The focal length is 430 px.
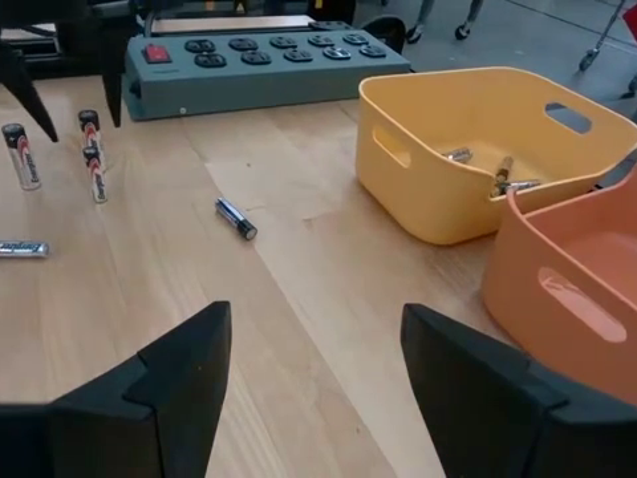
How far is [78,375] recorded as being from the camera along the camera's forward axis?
20.8cm

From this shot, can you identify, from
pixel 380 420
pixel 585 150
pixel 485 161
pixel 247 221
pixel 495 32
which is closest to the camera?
pixel 380 420

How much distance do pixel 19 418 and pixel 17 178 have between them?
1.157 feet

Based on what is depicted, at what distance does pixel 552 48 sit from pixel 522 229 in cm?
411.8

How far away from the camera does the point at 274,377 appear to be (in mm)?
228

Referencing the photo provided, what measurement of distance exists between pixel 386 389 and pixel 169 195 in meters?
0.21

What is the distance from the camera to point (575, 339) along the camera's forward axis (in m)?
0.23

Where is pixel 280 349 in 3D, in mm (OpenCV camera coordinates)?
(-22, 62, 242)

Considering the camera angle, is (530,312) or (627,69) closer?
(530,312)

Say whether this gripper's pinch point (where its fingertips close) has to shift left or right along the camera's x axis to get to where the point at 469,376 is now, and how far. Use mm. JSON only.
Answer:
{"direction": "right", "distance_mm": 26}

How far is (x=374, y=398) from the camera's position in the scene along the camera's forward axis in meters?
0.23

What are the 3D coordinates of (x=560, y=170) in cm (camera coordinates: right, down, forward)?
(21.5, -6.1, 40.5)

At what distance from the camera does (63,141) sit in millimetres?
357

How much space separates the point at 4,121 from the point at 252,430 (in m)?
0.36

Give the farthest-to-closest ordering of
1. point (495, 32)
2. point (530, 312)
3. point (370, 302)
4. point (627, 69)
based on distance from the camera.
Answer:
point (495, 32) > point (627, 69) > point (370, 302) > point (530, 312)

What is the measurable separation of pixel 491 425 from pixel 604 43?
4632mm

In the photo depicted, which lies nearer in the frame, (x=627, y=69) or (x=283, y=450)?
(x=283, y=450)

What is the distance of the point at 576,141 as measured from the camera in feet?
1.28

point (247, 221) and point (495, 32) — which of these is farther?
point (495, 32)

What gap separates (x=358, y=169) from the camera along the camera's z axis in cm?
36.8

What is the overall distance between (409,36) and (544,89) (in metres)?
3.27

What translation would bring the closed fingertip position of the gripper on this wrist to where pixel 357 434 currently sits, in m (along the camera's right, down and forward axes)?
(0.019, 0.077, 0.104)

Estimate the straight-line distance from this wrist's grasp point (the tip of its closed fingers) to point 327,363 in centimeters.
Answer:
14.0

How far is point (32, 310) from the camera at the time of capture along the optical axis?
0.755ft

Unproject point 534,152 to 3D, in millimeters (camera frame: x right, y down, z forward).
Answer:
(201, -82, 424)

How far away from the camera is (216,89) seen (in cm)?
41.6

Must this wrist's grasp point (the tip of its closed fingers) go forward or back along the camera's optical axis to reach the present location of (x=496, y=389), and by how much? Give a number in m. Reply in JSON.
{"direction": "back", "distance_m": 0.039}
